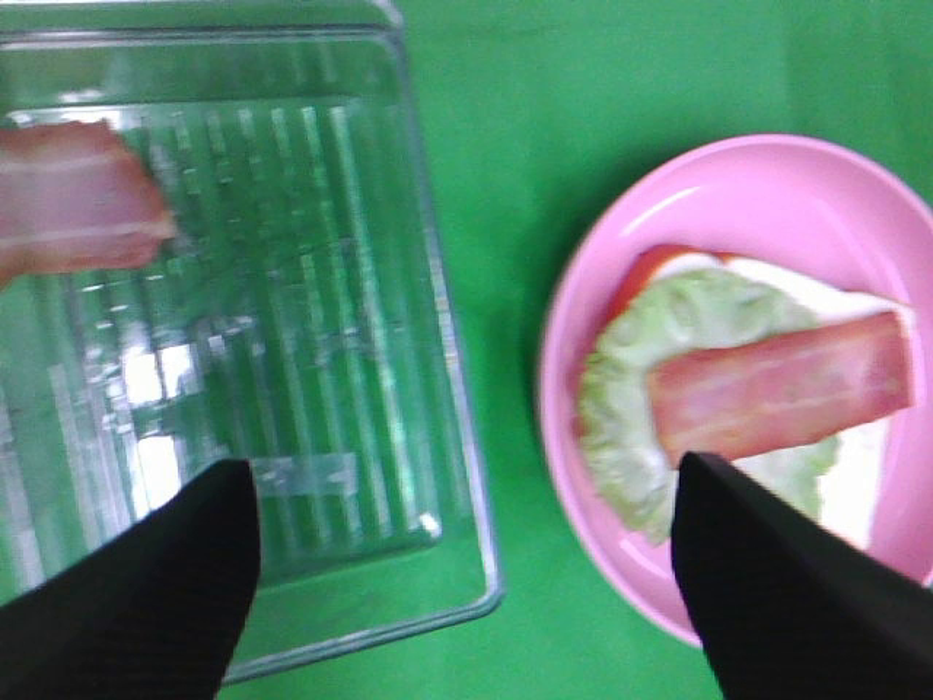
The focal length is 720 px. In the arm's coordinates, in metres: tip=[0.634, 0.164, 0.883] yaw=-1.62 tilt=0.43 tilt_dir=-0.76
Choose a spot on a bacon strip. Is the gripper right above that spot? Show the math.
Bacon strip: pixel (789, 390)
Spot straight below the gripper: (339, 388)
Error right in the image ≈ 0.168 m
Error up in the image ≈ -0.001 m
Image right, in the arm's axes = (cos(yaw), sin(yaw)) = (cos(-1.62), sin(-1.62)) = (-0.049, -0.999)
Image up, in the arm's axes = (-sin(yaw), cos(yaw)) = (0.999, -0.049)
Move = error right × image right + error up × image up = 0.168 × (-0.049, -0.999) + (-0.001) × (0.999, -0.049) = (-0.009, -0.168) m
Goal = tip + move = (0.634, 0.164) + (-0.009, -0.168) = (0.625, -0.004) m
Distance to move = √((-0.009)² + (-0.168)²) = 0.168 m
Lined up (within 0.02 m)? 0.168 ≥ 0.02, so no
